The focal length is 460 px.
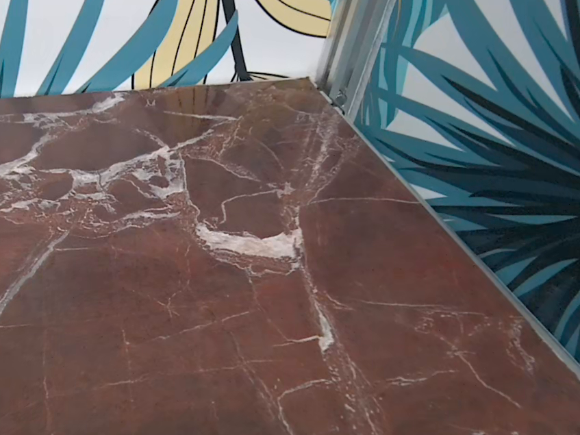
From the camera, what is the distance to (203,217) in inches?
11.62

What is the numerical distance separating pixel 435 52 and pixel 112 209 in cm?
28.9

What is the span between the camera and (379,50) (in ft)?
1.615

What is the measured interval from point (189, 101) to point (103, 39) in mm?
94

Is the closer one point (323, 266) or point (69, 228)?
point (69, 228)

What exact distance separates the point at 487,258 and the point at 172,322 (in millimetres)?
263

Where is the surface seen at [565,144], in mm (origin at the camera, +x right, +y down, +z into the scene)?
(157, -38, 353)

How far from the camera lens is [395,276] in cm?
29.7

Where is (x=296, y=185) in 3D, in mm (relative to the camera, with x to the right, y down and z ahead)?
(1, -20, 342)

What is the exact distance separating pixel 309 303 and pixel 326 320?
13 mm

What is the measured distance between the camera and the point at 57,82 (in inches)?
15.47

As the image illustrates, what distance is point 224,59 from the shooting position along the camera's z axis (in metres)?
0.461

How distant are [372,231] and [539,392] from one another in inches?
4.51

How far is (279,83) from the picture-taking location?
0.451 metres

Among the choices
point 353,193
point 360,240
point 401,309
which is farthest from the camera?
point 353,193

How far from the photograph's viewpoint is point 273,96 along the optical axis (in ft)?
1.424

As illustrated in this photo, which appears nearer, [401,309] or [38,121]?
[401,309]

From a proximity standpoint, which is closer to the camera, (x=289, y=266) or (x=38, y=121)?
(x=289, y=266)

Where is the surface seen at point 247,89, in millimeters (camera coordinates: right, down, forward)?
(-41, -105, 433)

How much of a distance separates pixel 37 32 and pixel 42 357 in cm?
28.8

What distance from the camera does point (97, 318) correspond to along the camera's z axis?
0.217 meters

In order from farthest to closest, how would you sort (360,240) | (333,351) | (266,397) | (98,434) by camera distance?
(360,240) → (333,351) → (266,397) → (98,434)

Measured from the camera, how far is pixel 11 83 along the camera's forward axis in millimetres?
373
